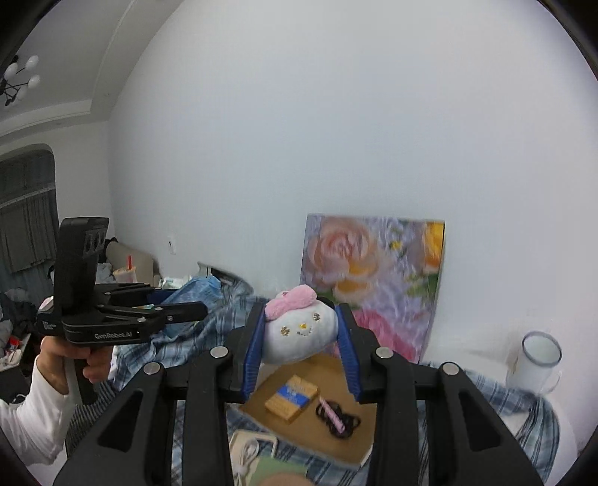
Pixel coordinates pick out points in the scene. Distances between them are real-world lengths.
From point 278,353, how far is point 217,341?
467 mm

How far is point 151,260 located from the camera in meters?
1.269

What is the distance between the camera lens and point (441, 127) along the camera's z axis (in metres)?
0.334

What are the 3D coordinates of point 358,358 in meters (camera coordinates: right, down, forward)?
(0.022, 0.041, 0.078)

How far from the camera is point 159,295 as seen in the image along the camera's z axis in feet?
0.683

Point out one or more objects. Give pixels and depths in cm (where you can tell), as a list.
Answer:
- blue packet [198, 289]: 20.6 cm
- cardboard sheet [351, 441]: 24.6 cm
- glass mug [536, 360]
- small white plush [299, 332]: 10.3 cm
- dark hair tie [344, 417]
- small box [291, 398]: 32.7 cm

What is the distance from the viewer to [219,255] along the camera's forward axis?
80.3cm

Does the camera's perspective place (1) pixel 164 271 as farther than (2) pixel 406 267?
Yes

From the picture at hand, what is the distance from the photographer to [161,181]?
1009mm

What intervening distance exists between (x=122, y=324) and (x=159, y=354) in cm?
41.0

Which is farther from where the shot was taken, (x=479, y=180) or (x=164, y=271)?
(x=164, y=271)

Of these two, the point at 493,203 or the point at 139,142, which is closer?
the point at 493,203

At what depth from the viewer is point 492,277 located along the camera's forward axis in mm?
332

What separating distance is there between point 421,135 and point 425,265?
0.253 metres

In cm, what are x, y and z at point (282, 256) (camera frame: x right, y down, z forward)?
(-4.4, 1.9, 63.1)

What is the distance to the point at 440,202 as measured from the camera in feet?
1.229

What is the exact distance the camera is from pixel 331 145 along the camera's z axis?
479 mm

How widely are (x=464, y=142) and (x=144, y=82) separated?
6.331ft
